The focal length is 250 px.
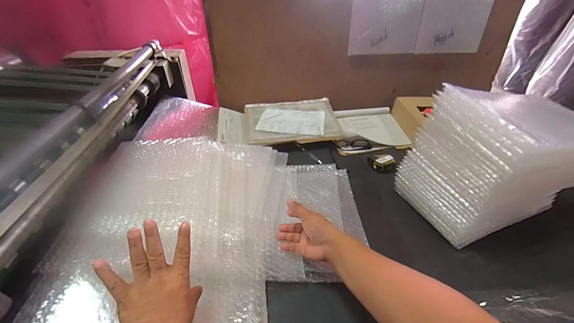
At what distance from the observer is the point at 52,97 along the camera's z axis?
637 mm

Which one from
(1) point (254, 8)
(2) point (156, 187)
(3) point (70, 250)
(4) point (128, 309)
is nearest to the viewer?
(4) point (128, 309)

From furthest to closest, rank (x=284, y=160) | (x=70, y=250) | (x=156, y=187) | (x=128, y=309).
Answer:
(x=284, y=160), (x=156, y=187), (x=70, y=250), (x=128, y=309)

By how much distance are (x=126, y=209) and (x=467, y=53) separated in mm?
1171

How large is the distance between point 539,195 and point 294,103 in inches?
27.63

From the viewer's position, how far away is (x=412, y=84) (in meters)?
0.925

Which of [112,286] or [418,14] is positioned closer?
[112,286]

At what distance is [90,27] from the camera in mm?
1020

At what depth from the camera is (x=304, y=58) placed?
35.78 inches

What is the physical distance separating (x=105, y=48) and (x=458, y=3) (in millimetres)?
1331

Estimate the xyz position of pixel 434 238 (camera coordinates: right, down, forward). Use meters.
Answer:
(0.315, 0.165, 0.523)

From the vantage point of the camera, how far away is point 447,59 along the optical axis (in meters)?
0.900

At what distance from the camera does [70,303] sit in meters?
0.319

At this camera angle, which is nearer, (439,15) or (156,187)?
(156,187)

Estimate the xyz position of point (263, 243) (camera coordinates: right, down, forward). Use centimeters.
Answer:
(-4.5, 15.7, 47.1)

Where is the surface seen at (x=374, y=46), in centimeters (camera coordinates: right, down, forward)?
(30.6, -40.5, 85.9)

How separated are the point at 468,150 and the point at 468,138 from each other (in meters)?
0.024

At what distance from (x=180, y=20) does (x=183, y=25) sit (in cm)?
2.3

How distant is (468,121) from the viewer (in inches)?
16.62

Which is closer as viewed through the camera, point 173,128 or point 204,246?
point 204,246

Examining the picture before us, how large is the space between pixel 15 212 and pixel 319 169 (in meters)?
0.556

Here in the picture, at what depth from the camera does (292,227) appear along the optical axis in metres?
0.487

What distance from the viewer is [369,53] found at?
0.871 m
